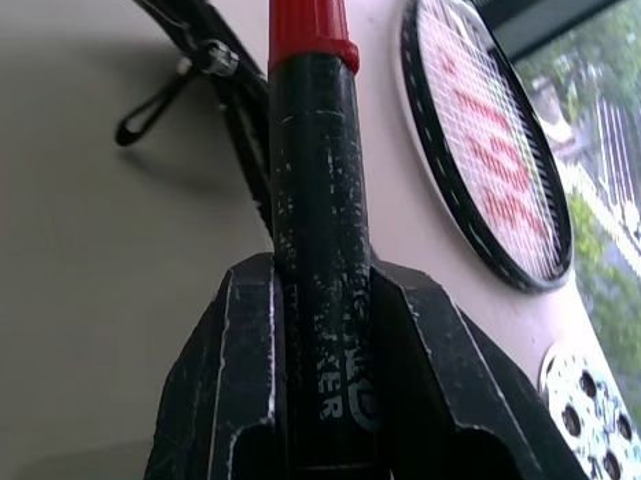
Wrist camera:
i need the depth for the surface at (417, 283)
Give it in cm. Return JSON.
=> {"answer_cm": 8.2}
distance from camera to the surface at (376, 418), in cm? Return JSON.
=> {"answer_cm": 7.7}
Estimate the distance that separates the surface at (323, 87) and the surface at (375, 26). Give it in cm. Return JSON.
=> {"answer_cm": 39.0}
